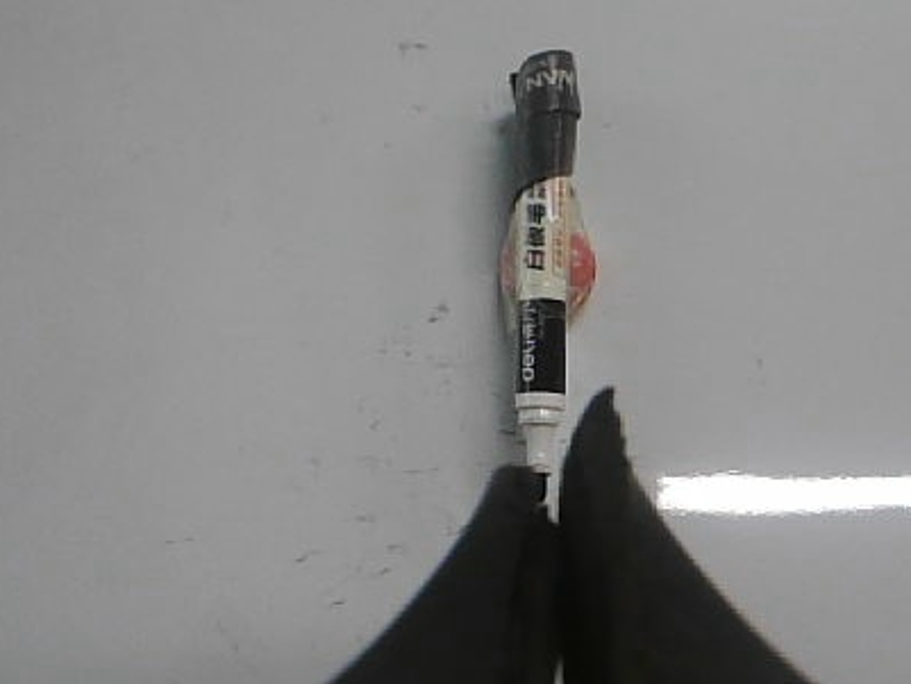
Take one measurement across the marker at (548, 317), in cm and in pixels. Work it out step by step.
Real span ≈ 12.8 cm
Endpoints: (548, 53), (548, 476)
Span in the image = 476 - 53 = 423 px
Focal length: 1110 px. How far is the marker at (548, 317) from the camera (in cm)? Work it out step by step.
Depth = focal length * real span / span in the image = 1110 * 12.8 / 423 = 33.6 cm
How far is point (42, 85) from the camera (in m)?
0.368
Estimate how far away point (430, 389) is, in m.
0.343
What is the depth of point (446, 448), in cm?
33.9
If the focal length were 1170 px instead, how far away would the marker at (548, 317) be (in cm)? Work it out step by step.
Depth = focal length * real span / span in the image = 1170 * 12.8 / 423 = 35.4 cm
